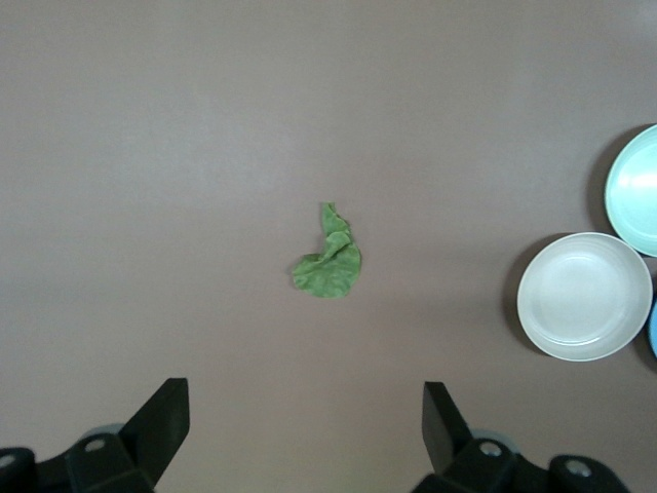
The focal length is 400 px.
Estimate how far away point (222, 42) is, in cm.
58.1
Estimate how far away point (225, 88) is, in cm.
58.9
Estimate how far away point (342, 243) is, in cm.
60.2
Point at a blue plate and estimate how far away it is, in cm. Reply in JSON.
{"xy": [630, 192], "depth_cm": 58.6}
